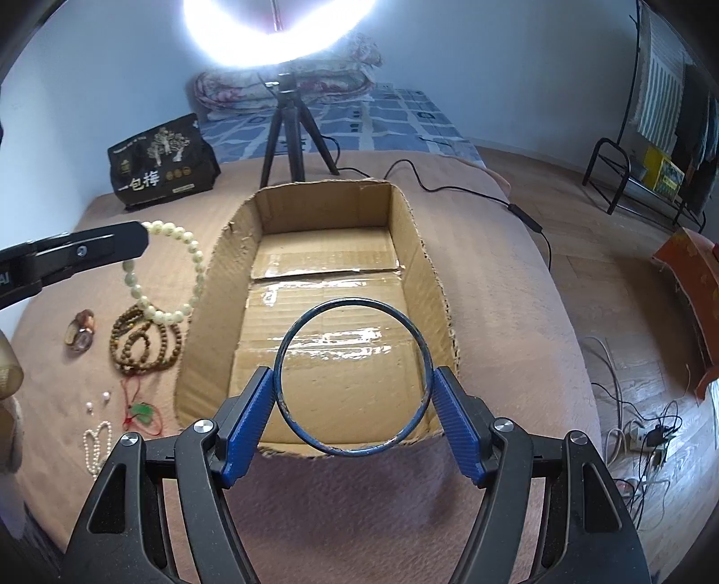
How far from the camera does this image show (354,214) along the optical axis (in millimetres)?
315

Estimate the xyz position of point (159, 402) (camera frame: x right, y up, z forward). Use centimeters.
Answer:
(-18.0, -9.6, 19.8)

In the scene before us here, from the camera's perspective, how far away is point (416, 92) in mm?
1070

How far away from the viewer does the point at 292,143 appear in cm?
31.6

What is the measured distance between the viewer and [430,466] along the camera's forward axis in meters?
0.169

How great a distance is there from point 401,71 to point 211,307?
61.68 inches

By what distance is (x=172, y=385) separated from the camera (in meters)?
0.210

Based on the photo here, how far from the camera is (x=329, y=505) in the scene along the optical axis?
0.505 feet

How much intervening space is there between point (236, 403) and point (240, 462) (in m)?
0.023

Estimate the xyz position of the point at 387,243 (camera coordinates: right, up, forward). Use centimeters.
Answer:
(3.8, 6.2, 30.4)

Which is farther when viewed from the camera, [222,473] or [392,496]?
[392,496]

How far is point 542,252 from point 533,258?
64.8 cm

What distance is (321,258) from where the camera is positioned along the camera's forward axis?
28.9 cm

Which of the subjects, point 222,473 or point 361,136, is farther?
point 361,136

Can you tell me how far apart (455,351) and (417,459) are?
88 millimetres

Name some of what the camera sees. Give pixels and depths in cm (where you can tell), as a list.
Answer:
- box [432,288]: 20.0 cm
- bangle [353,378]
- bracelet [193,248]
- blanket [508,279]: 28.2 cm

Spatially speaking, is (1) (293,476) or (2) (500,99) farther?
(2) (500,99)

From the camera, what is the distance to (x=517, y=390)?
0.658 feet
